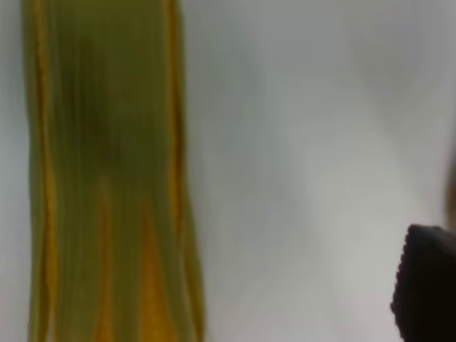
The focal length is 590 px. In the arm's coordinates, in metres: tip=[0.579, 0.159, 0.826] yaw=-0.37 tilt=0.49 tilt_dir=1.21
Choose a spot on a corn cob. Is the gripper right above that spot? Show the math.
Corn cob: pixel (112, 1)
Spot straight below the gripper: (154, 233)
Gap right in the image ≈ -0.014 m
Gap up in the image ≈ 0.066 m
Image right, in the arm's axes = (cos(yaw), sin(yaw)) = (cos(-0.37), sin(-0.37)) = (0.932, -0.362)
Image up, in the arm's axes = (-sin(yaw), cos(yaw)) = (0.362, 0.932)
Move = gap right * image right + gap up * image up = -0.014 * (0.932, -0.362) + 0.066 * (0.362, 0.932) = (0.011, 0.067) m
Goal = tip + move = (0.579, 0.159) + (0.011, 0.067) = (0.590, 0.226) m
Distance to move = sqrt(0.011^2 + 0.067^2) = 0.068 m
Lined up (within 0.02 m)? 0.068 >= 0.02, so no
